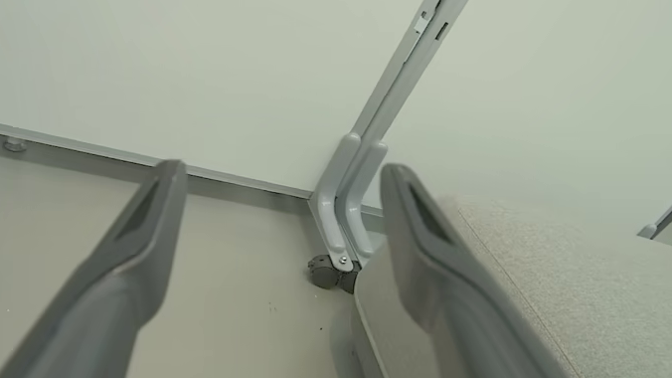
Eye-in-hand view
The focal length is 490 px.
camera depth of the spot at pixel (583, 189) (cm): 128.5
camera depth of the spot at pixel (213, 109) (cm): 83.8
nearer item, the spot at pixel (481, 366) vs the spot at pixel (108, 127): spot at pixel (481, 366)
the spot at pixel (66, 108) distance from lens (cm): 75.1
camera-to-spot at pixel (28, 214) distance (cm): 71.9
